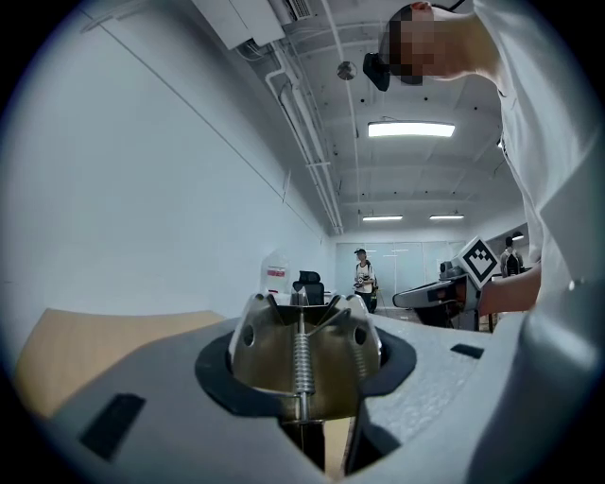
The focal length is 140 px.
farther target (point column 351, row 277, point column 236, row 193): point column 351, row 277
point column 344, row 248 minus point column 233, row 165 depth: 4.2 m
sensor-to-point column 239, row 205 distance: 1.3 m
point column 237, row 228 depth (from camera): 1.2 m
point column 293, row 236 observed depth: 2.4 m
point column 239, row 205 → point column 351, row 277 length: 4.6 m
point column 237, row 228 → point column 293, row 236 length: 1.3 m
range point column 236, row 193 to point column 233, row 165: 0.3 m
